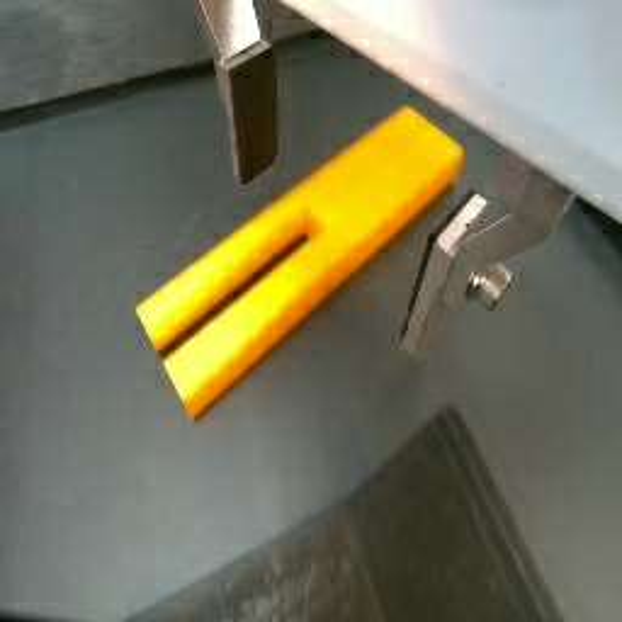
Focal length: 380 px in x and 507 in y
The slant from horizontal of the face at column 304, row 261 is 1 degree.
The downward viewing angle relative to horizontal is 55 degrees.
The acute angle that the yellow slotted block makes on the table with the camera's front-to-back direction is 50 degrees.
